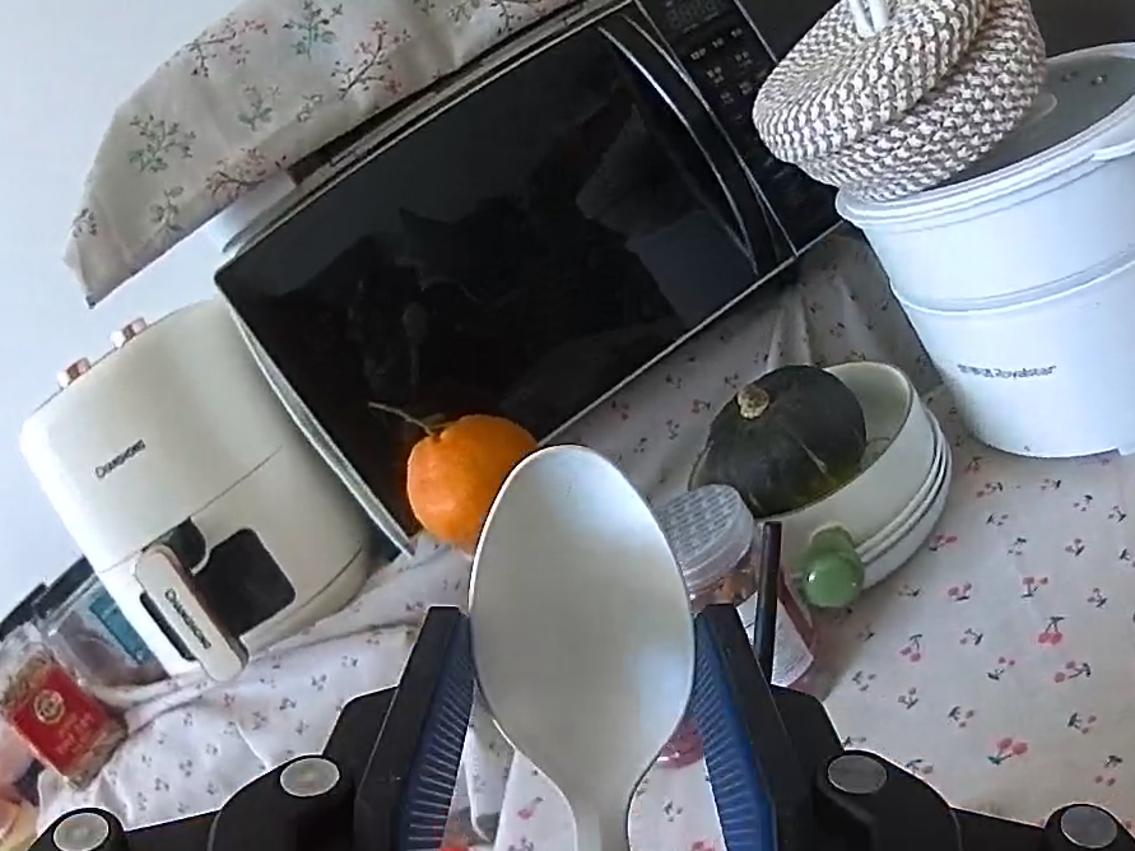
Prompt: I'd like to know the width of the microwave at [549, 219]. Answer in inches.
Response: 10.2 inches.

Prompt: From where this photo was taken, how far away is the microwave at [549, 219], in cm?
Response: 54.8 centimeters.

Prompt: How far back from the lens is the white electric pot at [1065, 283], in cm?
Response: 32.3 centimeters.

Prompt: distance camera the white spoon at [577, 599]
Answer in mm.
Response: 126 millimeters.

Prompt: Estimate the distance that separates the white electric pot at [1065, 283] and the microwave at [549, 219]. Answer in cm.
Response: 35.0 centimeters.

